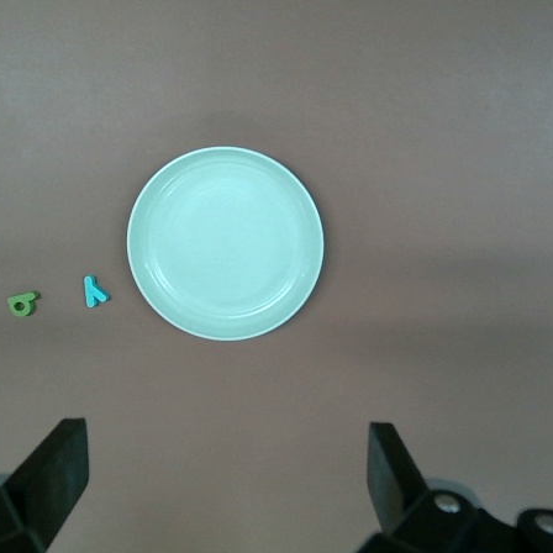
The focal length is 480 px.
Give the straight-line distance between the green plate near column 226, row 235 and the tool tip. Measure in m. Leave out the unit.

0.348

